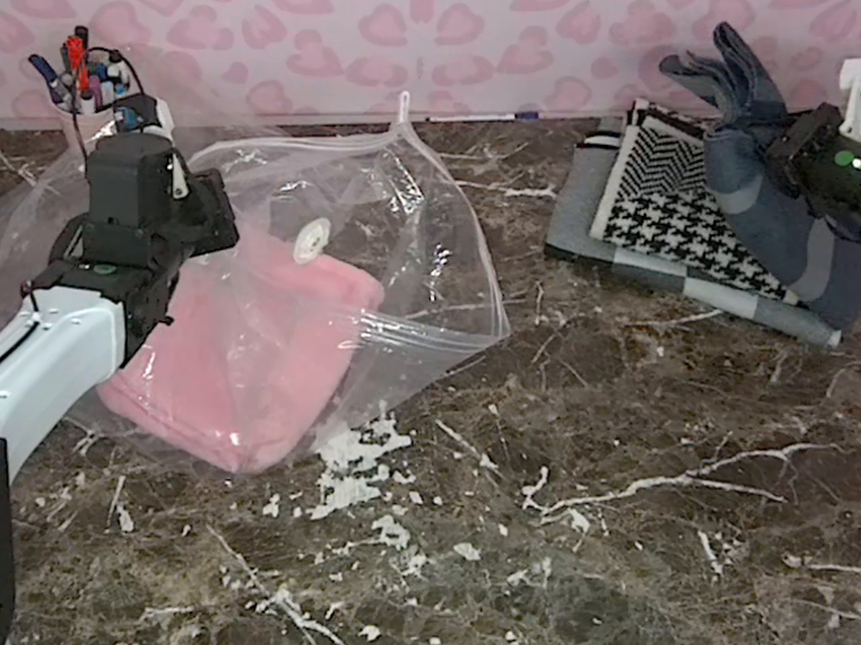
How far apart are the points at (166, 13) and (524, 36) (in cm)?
42.5
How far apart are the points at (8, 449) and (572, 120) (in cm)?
89.2
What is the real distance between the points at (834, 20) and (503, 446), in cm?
65.4
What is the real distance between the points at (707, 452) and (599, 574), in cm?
16.9
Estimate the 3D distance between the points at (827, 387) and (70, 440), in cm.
75.5
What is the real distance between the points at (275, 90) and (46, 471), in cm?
53.8
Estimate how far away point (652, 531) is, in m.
0.90
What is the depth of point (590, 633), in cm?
84.5
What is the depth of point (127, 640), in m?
0.84
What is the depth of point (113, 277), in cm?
68.7
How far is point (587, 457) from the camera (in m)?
0.95
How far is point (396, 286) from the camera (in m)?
1.03
